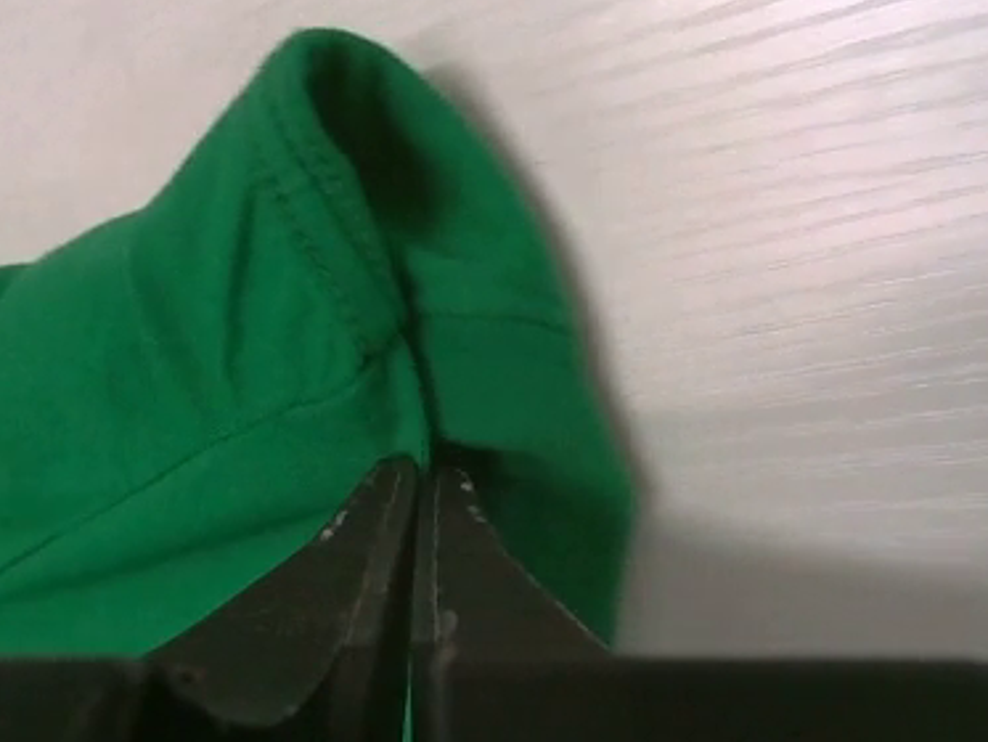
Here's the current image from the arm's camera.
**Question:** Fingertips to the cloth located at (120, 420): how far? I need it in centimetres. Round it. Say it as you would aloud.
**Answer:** Six centimetres

